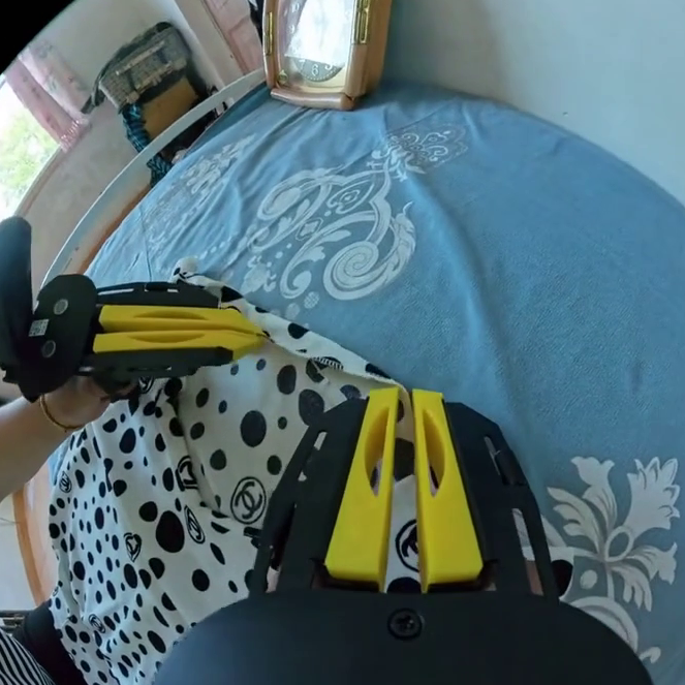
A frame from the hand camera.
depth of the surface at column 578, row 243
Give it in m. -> Depth: 0.197 m.
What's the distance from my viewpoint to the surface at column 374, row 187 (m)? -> It's roughly 0.314 m from the lens.
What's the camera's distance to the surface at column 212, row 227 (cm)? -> Roughly 41.2 cm.
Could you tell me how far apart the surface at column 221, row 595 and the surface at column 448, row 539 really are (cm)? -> My estimate is 26.1 cm.
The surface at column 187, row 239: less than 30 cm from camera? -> No
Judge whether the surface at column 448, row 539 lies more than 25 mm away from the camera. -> Yes
